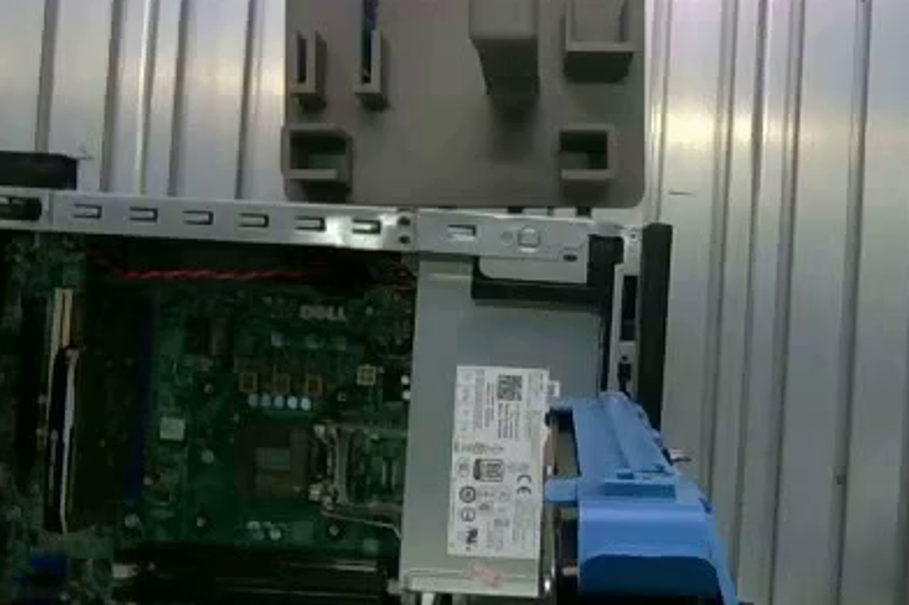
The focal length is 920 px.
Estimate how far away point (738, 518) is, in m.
0.54
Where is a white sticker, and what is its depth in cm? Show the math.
Position in the image: (499, 402)
Edges: (496, 558), (506, 370)
Apparent size = sqrt((506 - 496)^2 + (558 - 370)^2) = 188 px
Physical size: about 7.7 cm
Distance = focal length * physical size / apparent size = 920 * 7.7 / 188 = 37.7 cm
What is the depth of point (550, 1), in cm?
53.2
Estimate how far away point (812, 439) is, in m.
0.54
